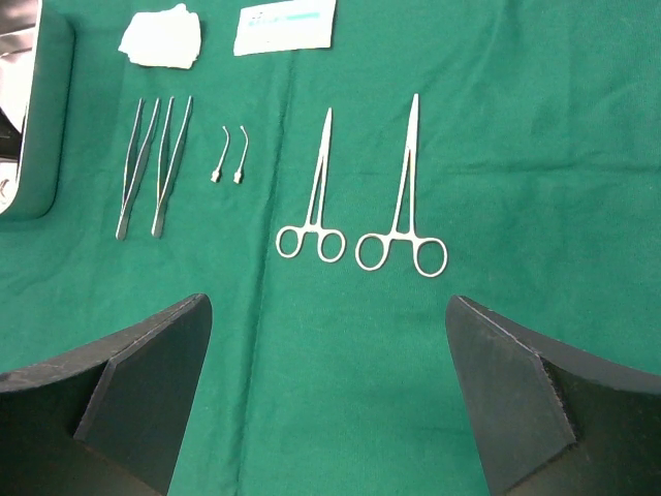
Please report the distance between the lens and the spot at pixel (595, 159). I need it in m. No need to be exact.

0.27m.

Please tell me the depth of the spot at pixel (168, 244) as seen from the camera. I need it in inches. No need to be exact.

14in.

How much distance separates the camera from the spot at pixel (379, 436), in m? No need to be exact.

0.29m.

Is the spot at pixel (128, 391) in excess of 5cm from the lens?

Yes.

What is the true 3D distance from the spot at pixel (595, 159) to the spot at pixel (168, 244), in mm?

340mm.

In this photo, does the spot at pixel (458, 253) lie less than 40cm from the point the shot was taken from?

Yes.

